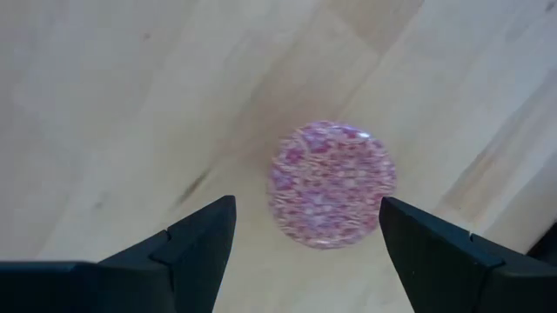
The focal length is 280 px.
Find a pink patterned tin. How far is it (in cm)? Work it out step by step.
Pixel: (332, 183)
Opposite edges: (300, 243), (354, 128)
Size in the image = sqrt((354 - 300)**2 + (243 - 128)**2) = 127 px
Actual size ~ 5.8 cm
Distance from the camera = focal length * actual size / size in the image = 280 * 5.8 / 127 = 12.8 cm
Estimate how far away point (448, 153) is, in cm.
17.8
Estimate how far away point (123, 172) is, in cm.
14.9
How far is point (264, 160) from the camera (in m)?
0.16
